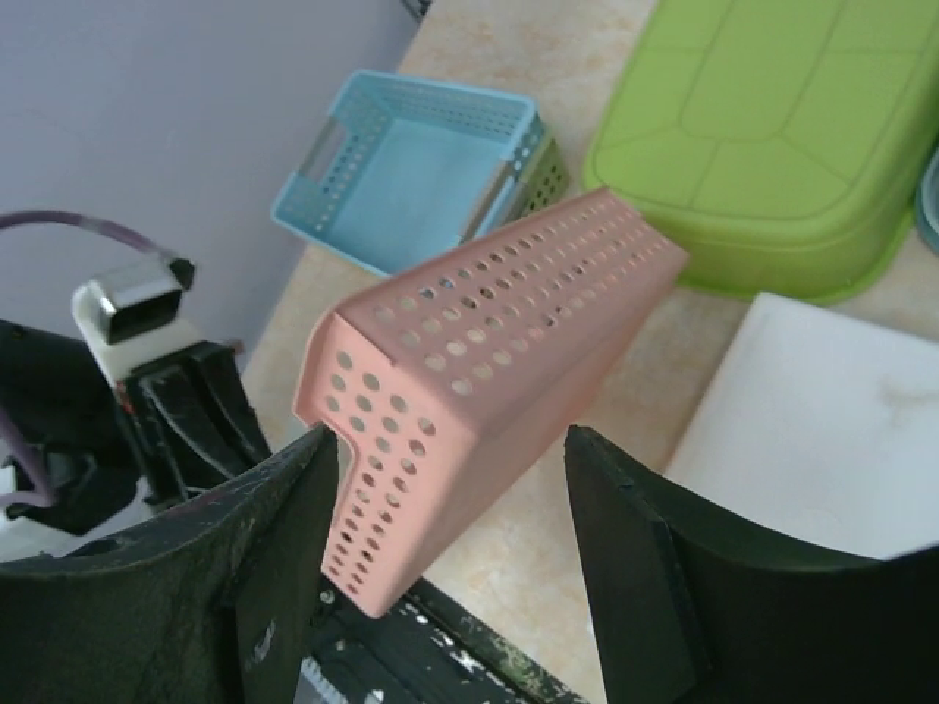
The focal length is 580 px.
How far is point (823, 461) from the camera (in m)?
0.348
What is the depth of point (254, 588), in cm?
8.6
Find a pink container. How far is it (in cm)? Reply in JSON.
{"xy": [451, 370], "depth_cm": 24.3}
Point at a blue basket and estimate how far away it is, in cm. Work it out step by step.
Pixel: (415, 162)
Endpoints: (361, 266), (452, 83)
Span in pixels = √((452 - 361)² + (266 - 83)²) = 204 px
Actual span ≈ 23.5 cm
Distance = focal length × actual span / span in pixels = 580 × 23.5 / 204 = 66.8 cm
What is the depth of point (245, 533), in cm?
8.3
